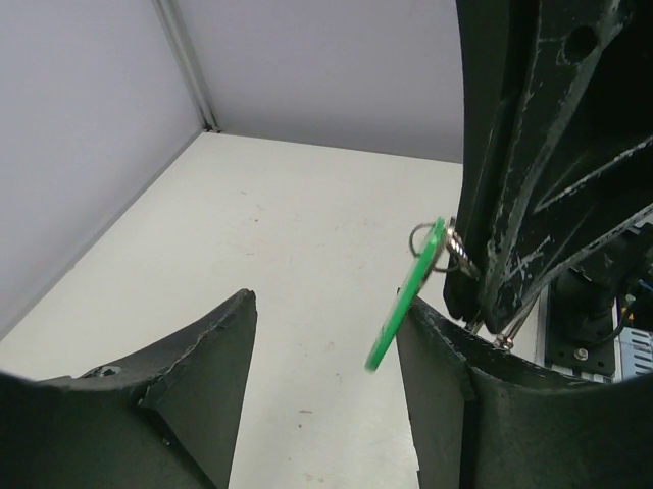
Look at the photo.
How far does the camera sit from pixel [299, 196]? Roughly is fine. approximately 0.70 m
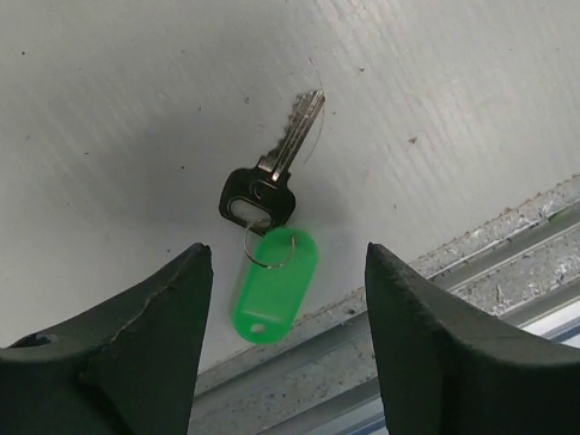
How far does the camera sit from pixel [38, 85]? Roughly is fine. approximately 0.15 m
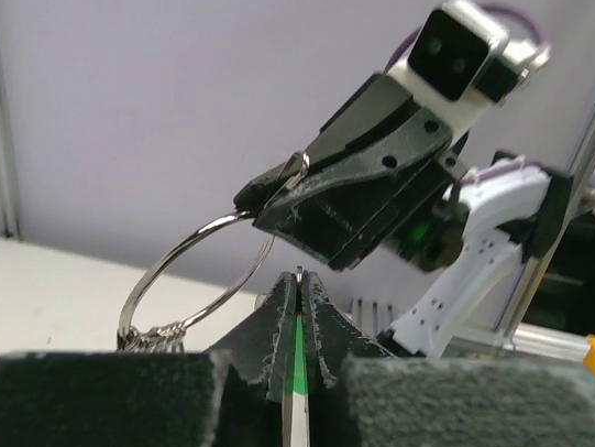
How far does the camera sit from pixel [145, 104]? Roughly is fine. approximately 0.75 m
